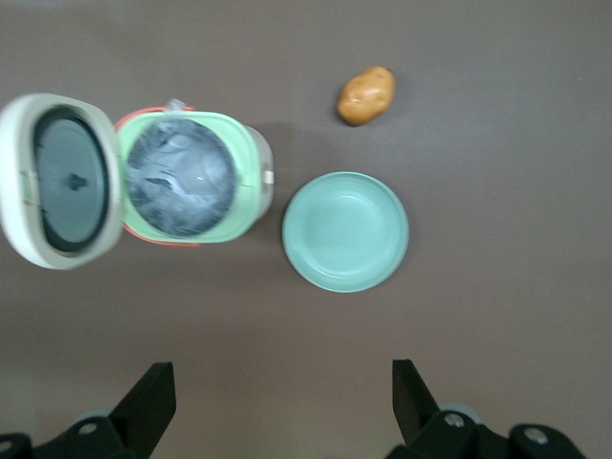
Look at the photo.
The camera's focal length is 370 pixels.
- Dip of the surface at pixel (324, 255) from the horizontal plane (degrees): 2
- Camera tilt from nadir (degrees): 11
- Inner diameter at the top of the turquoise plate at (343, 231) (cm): 18.8
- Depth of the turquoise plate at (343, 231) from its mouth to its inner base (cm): 1.7
